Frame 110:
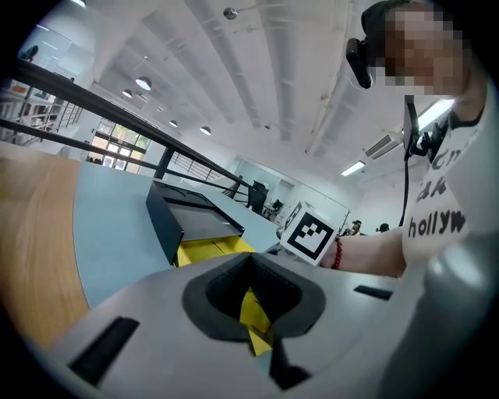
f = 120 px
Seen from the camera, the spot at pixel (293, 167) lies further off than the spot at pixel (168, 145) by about 3.94 metres.
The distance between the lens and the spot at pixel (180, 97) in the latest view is 3.63 metres.
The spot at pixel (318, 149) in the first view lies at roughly 3.94 metres from the camera.
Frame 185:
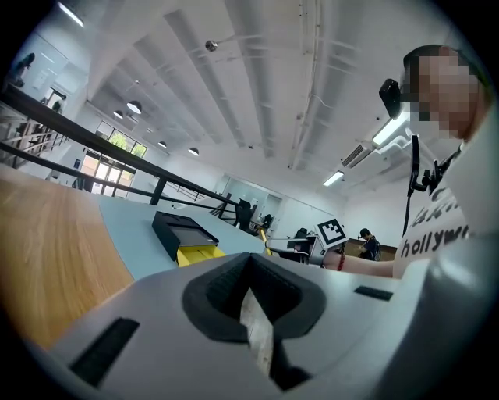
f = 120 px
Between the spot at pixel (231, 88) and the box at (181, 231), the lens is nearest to the box at (181, 231).
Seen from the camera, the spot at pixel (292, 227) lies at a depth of 4.65 metres.
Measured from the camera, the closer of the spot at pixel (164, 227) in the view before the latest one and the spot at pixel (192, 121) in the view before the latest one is the spot at pixel (164, 227) in the view before the latest one.
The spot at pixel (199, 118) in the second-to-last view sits 5.24 metres from the camera.
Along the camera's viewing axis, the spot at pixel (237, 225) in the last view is 2.52 metres out.
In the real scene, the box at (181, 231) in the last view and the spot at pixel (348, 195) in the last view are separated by 5.79 metres, point to point.
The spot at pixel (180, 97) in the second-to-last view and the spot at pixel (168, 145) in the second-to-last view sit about 5.39 metres from each other.
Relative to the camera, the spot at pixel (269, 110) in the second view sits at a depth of 2.83 metres.
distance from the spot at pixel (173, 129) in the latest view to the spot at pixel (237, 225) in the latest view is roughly 5.71 metres
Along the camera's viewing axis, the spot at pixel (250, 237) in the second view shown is 1.18 metres out.
